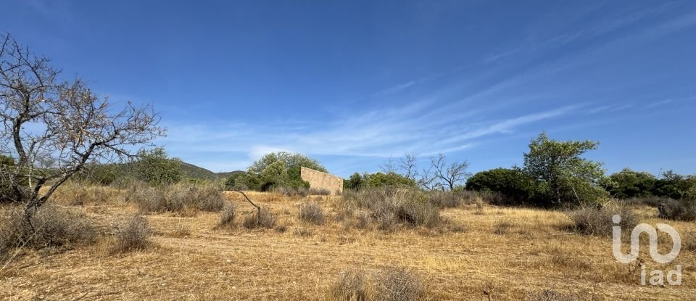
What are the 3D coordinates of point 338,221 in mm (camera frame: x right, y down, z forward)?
(-318, 2305, 11648)

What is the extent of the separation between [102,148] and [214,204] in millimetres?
7417

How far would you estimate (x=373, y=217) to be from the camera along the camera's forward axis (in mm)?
11977

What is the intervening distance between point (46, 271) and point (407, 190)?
11.0m

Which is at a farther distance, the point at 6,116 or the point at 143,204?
the point at 143,204

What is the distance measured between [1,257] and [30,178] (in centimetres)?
160

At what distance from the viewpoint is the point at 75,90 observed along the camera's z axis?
677 centimetres

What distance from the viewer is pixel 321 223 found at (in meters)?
11.4

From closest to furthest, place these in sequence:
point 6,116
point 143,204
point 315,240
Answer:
point 6,116, point 315,240, point 143,204

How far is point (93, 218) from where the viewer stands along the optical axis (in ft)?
33.1

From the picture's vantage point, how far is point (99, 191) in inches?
582

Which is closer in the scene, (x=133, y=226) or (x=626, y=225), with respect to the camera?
(x=133, y=226)

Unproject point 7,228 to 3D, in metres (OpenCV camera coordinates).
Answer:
(-5.98, 1.38, 6.31)

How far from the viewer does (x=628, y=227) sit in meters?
9.88

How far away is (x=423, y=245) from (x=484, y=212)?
9202 mm

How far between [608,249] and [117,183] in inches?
480

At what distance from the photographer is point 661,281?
532cm

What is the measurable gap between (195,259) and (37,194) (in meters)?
3.58

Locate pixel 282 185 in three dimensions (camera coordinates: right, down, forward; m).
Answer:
(-5.24, 2.78, 28.66)

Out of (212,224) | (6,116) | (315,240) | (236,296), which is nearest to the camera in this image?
(236,296)

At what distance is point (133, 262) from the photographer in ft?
19.2

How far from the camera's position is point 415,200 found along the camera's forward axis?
1241cm

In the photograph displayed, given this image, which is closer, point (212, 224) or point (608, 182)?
point (212, 224)
